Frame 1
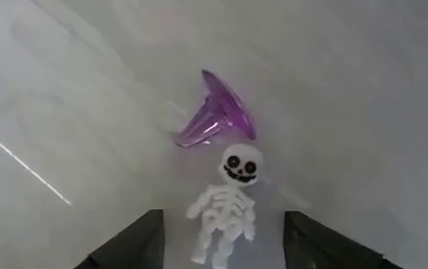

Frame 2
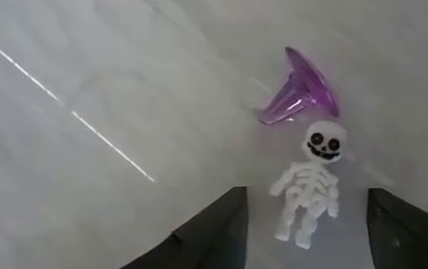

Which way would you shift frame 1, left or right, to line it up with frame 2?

right

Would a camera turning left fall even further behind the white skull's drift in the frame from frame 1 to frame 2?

yes

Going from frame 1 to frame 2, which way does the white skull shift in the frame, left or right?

right

